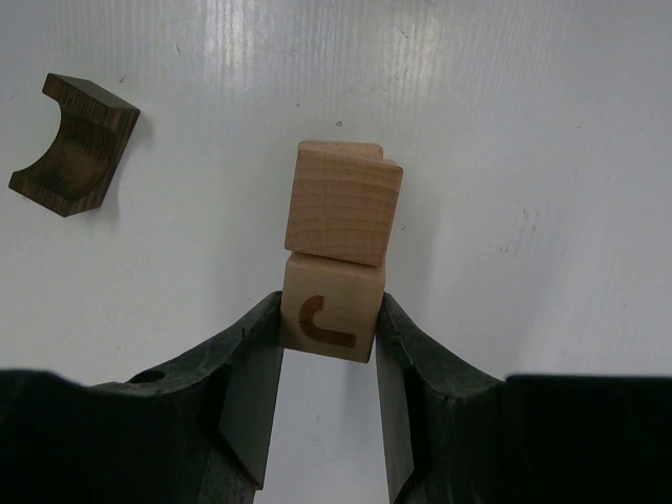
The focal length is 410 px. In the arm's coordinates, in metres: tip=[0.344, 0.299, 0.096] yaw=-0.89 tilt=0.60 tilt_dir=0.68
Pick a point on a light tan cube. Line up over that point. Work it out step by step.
Light tan cube: pixel (332, 298)
Where the gripper would land: (329, 301)
Offset right in the image ≈ 0.002 m
Offset up in the image ≈ 0.011 m
Image right, in the arm's axes = (cos(yaw), sin(yaw)) = (cos(-0.89), sin(-0.89)) = (0.629, -0.777)
Image up, in the arm's axes = (-sin(yaw), cos(yaw)) = (0.777, 0.629)
Move = offset right × image right + offset up × image up = 0.002 × (0.629, -0.777) + 0.011 × (0.777, 0.629) = (0.010, 0.005) m
Goal = tip + move = (0.344, 0.299) + (0.010, 0.005) = (0.354, 0.304) m
Length of the move = √(0.010² + 0.005²) = 0.011 m
Lined up to begin with (within 0.02 m)? 0.011 < 0.02, so yes
